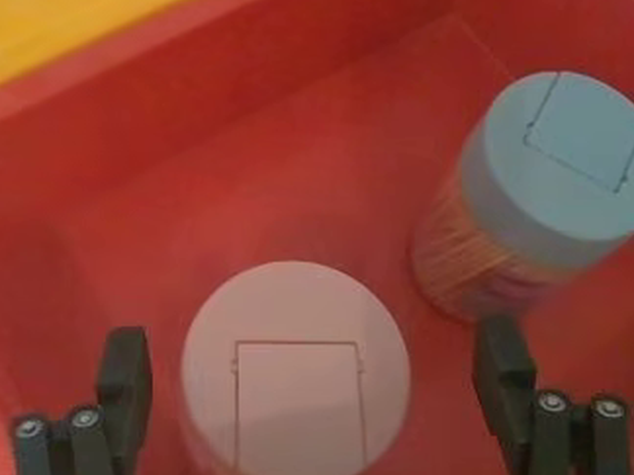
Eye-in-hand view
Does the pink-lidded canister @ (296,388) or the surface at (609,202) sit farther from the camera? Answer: the surface at (609,202)
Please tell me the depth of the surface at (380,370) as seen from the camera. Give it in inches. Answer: 6.6 in
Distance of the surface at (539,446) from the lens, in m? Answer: 0.148 m
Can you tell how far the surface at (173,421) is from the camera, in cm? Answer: 23.5 cm
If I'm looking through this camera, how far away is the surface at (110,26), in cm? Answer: 20.8 cm
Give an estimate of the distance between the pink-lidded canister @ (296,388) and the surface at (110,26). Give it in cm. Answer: 11.4 cm
